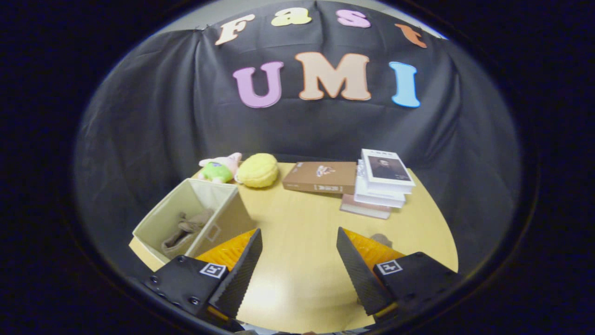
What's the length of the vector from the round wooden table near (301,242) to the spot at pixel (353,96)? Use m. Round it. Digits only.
0.74
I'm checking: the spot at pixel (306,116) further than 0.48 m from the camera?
yes
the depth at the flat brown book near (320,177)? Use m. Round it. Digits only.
0.54
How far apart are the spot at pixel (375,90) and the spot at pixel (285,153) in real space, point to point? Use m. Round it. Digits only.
0.64
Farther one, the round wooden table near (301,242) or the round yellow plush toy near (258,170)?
round yellow plush toy
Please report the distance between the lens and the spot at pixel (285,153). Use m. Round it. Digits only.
0.87
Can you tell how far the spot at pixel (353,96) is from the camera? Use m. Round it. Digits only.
0.63
